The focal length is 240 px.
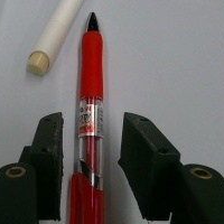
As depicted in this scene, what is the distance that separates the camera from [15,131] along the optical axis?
0.115 m

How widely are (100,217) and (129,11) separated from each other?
0.389 feet

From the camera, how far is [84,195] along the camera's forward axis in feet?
0.335

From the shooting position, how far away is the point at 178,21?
15.7cm

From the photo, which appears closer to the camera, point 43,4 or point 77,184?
point 77,184

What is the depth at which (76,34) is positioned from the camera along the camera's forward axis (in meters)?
0.141

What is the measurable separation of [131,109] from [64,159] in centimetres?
4.4

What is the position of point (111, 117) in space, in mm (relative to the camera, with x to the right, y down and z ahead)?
(-1, 3, 127)

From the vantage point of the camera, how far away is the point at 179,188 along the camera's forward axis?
0.223 ft

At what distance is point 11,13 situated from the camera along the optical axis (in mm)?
138

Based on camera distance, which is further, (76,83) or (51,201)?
(76,83)

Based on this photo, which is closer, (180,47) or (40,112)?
(40,112)

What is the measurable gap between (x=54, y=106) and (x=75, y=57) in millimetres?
32

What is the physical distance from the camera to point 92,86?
0.119 meters

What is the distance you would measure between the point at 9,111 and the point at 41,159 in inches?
2.40

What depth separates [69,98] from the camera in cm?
12.7

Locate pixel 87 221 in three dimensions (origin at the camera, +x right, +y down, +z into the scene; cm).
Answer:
(-1.0, 4.5, 9.9)
